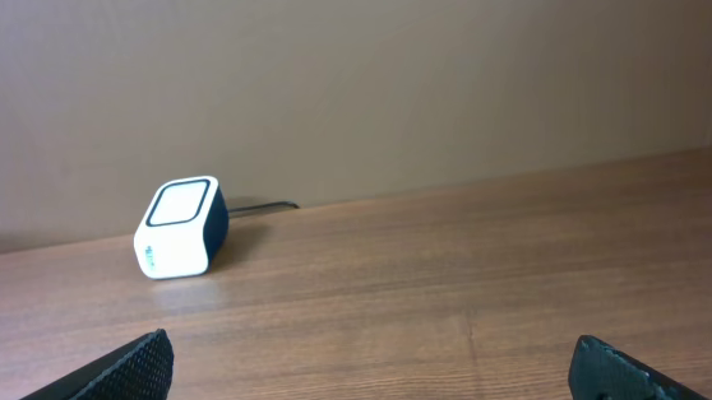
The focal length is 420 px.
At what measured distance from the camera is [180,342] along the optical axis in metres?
0.404

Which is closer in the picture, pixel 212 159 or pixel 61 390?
pixel 61 390

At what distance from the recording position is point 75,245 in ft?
2.187

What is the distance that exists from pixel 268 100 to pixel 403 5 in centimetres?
22.0

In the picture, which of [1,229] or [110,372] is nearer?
[110,372]

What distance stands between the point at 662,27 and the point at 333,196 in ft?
1.664

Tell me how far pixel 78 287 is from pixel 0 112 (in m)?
0.282

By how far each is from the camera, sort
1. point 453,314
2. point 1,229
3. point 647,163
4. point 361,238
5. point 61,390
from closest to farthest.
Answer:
1. point 61,390
2. point 453,314
3. point 361,238
4. point 647,163
5. point 1,229

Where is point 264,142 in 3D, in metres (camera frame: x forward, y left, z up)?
(0.609, 0.132, 0.084)

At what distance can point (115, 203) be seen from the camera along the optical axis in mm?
655

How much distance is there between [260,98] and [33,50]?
0.988 feet

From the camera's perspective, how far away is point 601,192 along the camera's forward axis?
20.56 inches

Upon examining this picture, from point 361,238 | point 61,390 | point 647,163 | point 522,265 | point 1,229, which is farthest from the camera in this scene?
point 1,229

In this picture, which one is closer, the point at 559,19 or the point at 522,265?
the point at 522,265

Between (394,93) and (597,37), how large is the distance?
27.9cm

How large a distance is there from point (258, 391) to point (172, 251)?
9.42 inches

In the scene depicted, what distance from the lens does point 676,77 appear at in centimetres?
55.5

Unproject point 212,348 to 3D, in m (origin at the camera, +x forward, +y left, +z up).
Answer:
(0.388, 0.133, -0.138)

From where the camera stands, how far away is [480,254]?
1.464 feet

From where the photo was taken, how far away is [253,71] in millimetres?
567

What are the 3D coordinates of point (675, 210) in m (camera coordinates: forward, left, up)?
(0.456, -0.367, -0.013)

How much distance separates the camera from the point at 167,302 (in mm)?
471

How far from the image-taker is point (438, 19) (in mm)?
533
